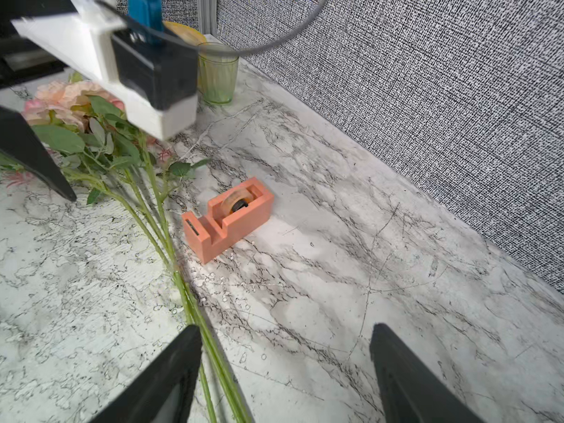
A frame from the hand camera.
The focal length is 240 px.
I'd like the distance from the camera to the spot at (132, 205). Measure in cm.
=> Roughly 35.1 centimetres.
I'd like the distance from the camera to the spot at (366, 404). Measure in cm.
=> Roughly 26.4 centimetres.
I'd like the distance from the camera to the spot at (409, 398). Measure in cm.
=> Roughly 6.9 centimetres.
